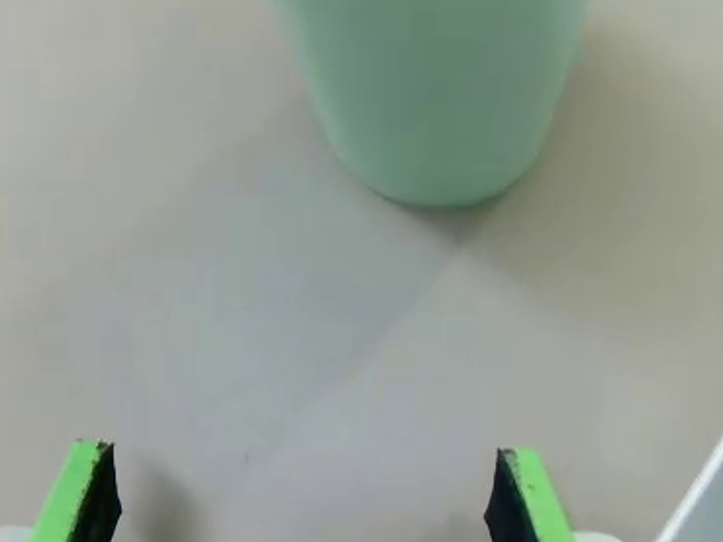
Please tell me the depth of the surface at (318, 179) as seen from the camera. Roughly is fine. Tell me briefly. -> The surface at (318, 179) appears at a camera distance of 19 cm.
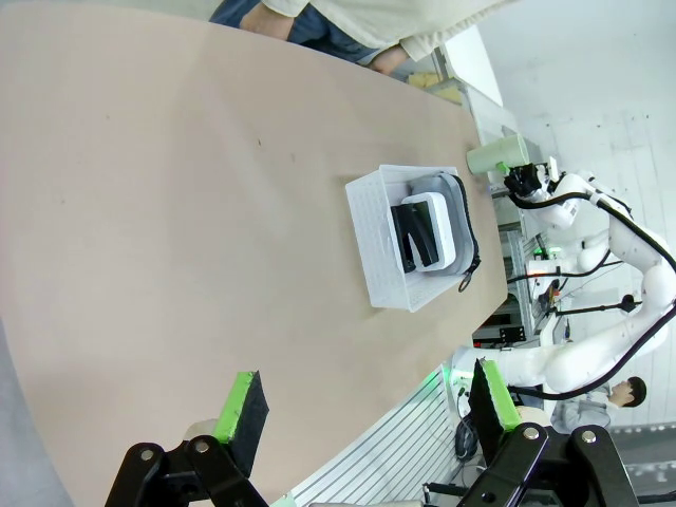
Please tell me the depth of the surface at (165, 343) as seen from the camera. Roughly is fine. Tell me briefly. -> The surface at (165, 343) appears at a camera distance of 33 cm.
